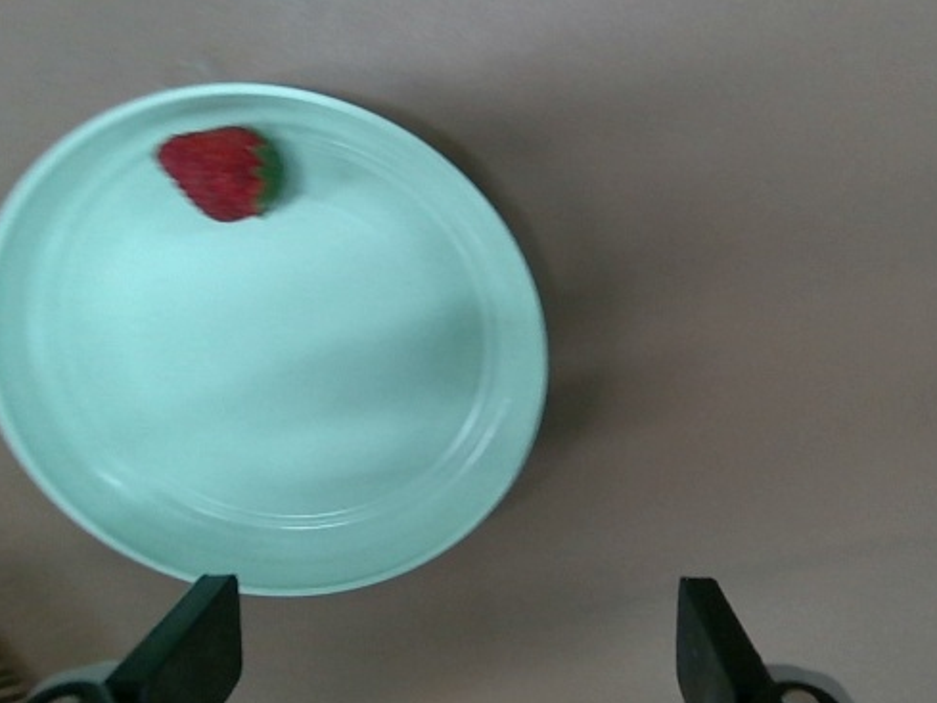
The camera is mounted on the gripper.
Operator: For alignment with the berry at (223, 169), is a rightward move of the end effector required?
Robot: nope
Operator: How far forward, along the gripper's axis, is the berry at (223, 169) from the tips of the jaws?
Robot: around 8.2 centimeters
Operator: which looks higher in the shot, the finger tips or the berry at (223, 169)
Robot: the berry at (223, 169)
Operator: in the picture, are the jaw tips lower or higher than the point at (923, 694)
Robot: higher
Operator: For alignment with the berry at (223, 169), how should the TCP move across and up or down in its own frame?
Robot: 8.1 centimeters to the left / 10.1 centimeters up
